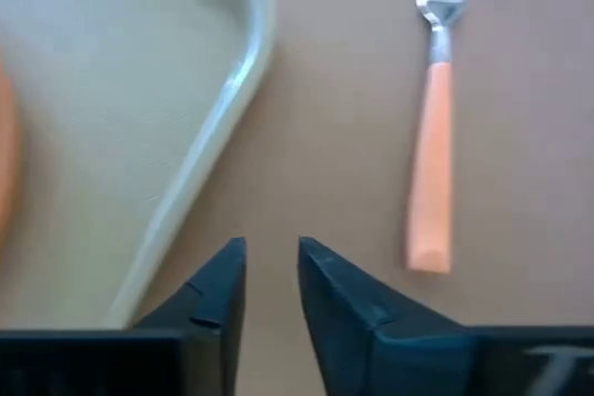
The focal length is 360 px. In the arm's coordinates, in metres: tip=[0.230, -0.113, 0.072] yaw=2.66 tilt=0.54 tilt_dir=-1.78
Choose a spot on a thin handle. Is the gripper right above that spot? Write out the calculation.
Thin handle: pixel (429, 199)
Going straight down, the gripper lands at: (292, 258)
Offset right in the picture ≈ 0.070 m
Offset up in the picture ≈ 0.030 m
Picture right, in the arm's axes = (cos(yaw), sin(yaw)) = (cos(2.66), sin(2.66)) = (-0.886, 0.463)
Picture up, in the arm's axes = (-sin(yaw), cos(yaw)) = (-0.463, -0.886)
Move = offset right × picture right + offset up × picture up = 0.070 × (-0.886, 0.463) + 0.030 × (-0.463, -0.886) = (-0.076, 0.006) m
Goal = tip + move = (0.230, -0.113) + (-0.076, 0.006) = (0.154, -0.107) m
Distance to move = √((-0.076)² + 0.006²) = 0.076 m
Lined up (within 0.02 m)? 0.076 ≥ 0.02, so no
